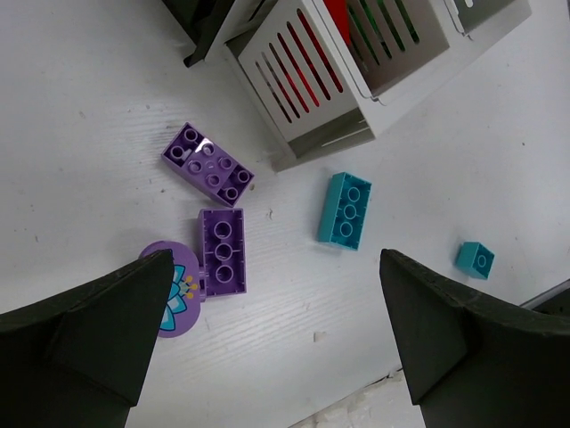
**Question:** The small teal brick seen at (476, 259) width? Use cm.
**Answer:** 4.0

**Question:** Tell me how far into the scene the small teal brick seen at (476, 259) sits, measured from the camera. Use cm.
**Answer:** 38.1

